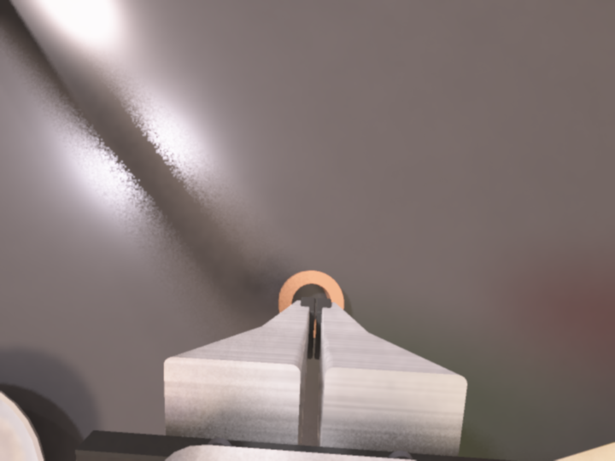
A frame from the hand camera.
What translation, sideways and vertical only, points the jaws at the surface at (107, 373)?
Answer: 16.4 cm left / 8.6 cm down
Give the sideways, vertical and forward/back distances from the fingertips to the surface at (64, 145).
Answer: 21.3 cm left / 9.2 cm up / 13.0 cm forward
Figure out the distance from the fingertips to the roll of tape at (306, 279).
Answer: 11.3 cm
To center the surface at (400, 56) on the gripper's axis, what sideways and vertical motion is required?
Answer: 7.8 cm right / 18.3 cm up
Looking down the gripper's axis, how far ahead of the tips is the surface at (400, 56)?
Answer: 20.3 cm
